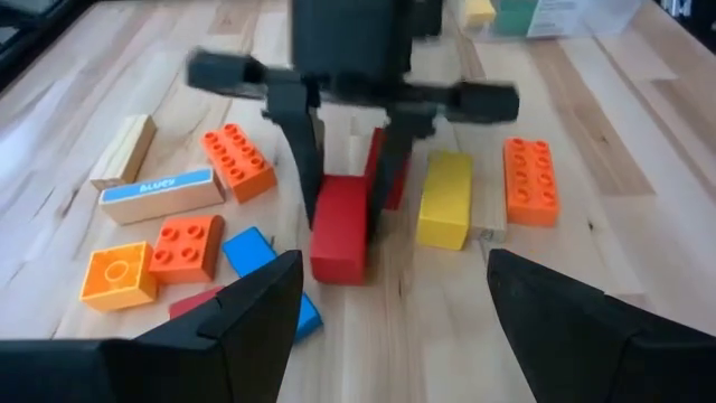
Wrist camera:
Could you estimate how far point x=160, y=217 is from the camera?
26.0 cm.

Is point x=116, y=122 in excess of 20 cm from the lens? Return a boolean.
True

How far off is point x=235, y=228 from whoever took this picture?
25.1 cm.

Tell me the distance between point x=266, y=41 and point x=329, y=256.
31.2 cm.

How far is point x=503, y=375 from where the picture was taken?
18.7 cm.

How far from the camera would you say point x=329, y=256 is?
19.4 cm.

